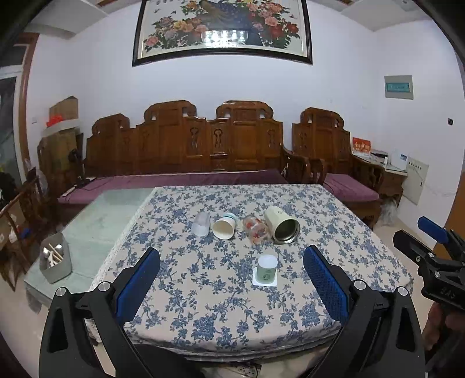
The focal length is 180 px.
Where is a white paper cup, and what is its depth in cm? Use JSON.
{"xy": [223, 229], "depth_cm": 56.7}
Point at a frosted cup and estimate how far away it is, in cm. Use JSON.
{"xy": [202, 223], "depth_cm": 57.8}
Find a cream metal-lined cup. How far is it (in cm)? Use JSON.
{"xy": [282, 224], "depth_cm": 56.6}
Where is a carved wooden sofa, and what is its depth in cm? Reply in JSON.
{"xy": [209, 148], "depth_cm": 157.3}
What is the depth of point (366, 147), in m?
1.544
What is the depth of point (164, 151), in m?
1.559
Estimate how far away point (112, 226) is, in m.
0.611
